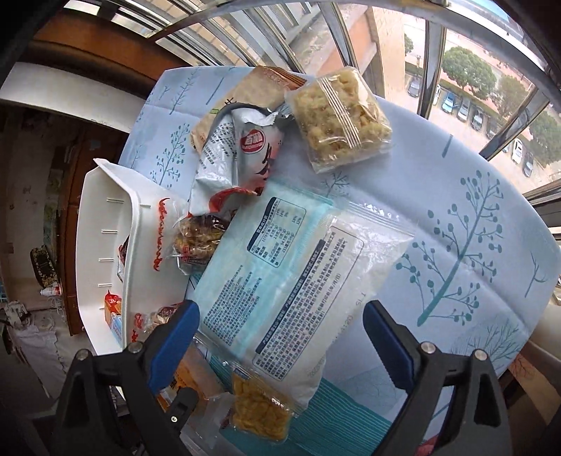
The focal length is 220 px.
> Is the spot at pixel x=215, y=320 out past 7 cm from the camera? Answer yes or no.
Yes.
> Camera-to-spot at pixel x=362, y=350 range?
Approx. 15 cm.
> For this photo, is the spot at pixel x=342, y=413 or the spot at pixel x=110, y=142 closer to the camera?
The spot at pixel x=342, y=413.
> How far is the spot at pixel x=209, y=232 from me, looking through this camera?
Approx. 17 cm.
